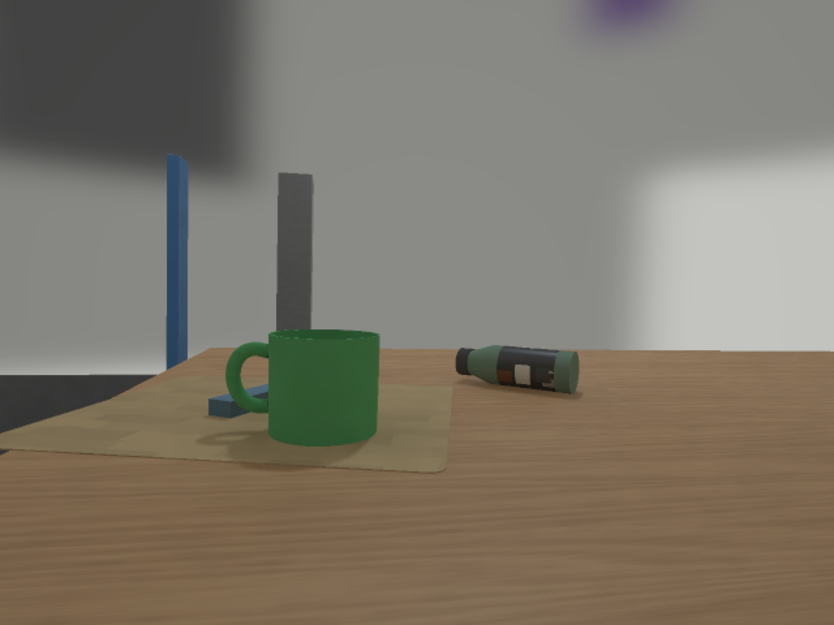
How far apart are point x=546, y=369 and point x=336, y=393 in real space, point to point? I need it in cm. 25.5 cm.
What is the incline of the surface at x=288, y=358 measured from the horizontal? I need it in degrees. 90 degrees.
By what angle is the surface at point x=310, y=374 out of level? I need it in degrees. 90 degrees.
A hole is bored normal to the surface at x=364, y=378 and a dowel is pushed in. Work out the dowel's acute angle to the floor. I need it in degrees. 1 degree.
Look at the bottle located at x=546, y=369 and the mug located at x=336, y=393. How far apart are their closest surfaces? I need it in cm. 18.9 cm.
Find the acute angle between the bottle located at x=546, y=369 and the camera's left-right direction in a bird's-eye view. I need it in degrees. 30 degrees.
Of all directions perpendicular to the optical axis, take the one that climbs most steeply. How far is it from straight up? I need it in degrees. 3 degrees.
